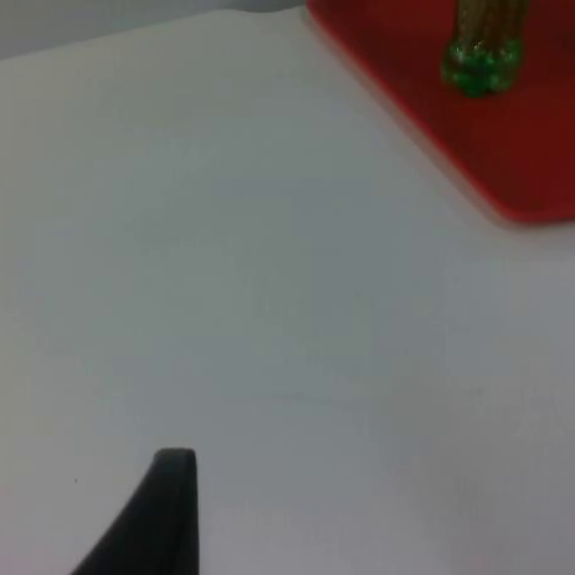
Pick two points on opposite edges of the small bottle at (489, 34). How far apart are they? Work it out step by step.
True span ≈ 5.1 cm
Endpoints: (454, 28), (520, 40)
Apparent span = √((520 - 454)² + (40 - 28)²) = 67 px
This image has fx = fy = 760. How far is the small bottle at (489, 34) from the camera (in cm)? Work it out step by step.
Depth = focal length × true span / apparent span = 760 × 5.1 / 67 = 57.9 cm
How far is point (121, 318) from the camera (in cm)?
51.2
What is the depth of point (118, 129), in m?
0.647
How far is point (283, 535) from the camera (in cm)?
40.5
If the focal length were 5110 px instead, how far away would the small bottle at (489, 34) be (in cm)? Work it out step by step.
Depth = focal length × true span / apparent span = 5110 × 5.1 / 67 = 389.0 cm
